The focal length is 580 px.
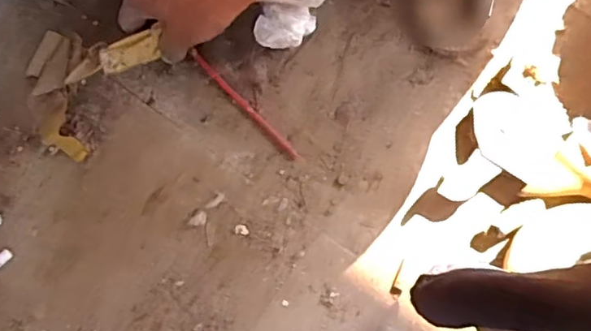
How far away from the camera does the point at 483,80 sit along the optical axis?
507 mm

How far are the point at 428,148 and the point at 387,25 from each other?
11.6cm

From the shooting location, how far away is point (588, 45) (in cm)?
51.8

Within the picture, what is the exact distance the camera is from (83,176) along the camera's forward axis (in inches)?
19.27

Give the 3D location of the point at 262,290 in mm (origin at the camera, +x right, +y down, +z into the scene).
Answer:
(-27, 102, 471)

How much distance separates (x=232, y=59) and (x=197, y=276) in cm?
18.9

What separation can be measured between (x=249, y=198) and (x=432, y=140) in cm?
16.3

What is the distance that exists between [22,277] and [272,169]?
0.222m

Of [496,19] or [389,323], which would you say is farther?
[496,19]

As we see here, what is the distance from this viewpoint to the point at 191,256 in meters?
0.477

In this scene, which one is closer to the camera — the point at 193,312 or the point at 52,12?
the point at 193,312

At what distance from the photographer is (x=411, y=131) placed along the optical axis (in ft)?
1.644

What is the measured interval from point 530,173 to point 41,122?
41.0 cm

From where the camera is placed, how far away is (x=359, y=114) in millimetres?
503

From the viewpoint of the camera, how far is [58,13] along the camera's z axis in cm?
51.6

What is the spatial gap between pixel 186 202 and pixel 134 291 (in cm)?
8.3

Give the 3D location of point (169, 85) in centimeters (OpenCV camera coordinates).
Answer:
(-11.0, -7.0, 50.9)

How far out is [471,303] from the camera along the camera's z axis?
0.334 meters

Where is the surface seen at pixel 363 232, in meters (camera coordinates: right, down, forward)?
(0.057, 0.056, 0.483)

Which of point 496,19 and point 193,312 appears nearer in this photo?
point 193,312

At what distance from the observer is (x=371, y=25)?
516mm
